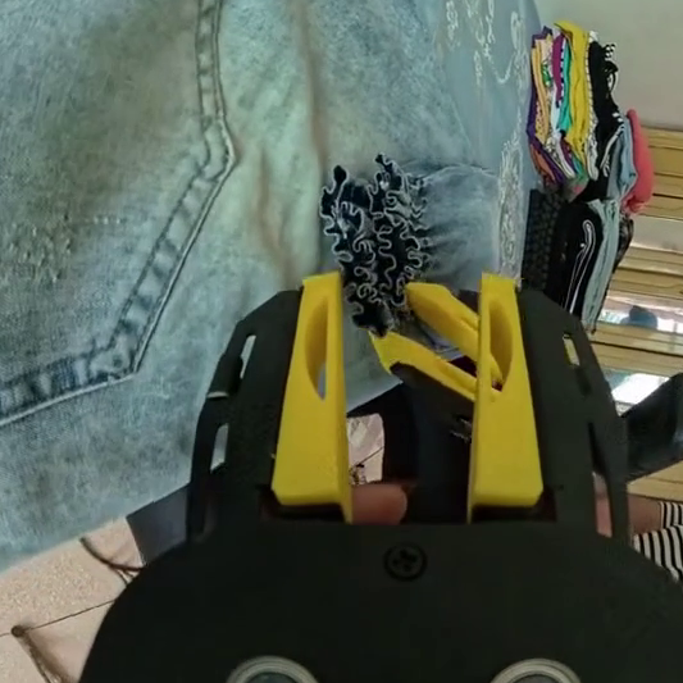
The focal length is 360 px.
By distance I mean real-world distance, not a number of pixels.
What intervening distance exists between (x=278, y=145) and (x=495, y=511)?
0.777ft

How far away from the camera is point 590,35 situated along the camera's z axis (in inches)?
29.66

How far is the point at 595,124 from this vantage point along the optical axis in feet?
2.822

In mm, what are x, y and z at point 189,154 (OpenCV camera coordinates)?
(-86, -96, 170)

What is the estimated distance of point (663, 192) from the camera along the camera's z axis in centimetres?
149.7

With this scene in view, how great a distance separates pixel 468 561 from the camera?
0.162 ft

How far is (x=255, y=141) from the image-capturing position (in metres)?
0.204

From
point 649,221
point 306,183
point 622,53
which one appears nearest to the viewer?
point 306,183

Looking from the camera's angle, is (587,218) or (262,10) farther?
(587,218)

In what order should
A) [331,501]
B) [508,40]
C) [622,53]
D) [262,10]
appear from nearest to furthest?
1. [331,501]
2. [262,10]
3. [508,40]
4. [622,53]

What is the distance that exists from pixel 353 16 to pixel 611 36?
1752 mm

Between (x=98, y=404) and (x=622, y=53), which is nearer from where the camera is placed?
(x=98, y=404)

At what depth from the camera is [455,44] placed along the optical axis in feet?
1.450

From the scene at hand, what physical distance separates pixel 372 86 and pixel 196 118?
0.635ft

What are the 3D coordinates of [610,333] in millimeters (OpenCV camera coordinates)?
(1702, -1, 1871)

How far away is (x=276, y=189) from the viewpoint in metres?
0.228

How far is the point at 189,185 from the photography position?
0.573 feet

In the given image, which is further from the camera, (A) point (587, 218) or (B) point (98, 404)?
(A) point (587, 218)

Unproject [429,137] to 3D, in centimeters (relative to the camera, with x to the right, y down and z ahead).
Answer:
(10.4, -25.2, 38.9)

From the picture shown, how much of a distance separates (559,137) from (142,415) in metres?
1.358

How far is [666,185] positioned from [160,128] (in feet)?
8.571

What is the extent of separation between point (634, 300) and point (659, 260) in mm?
309

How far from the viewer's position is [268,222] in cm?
22.7
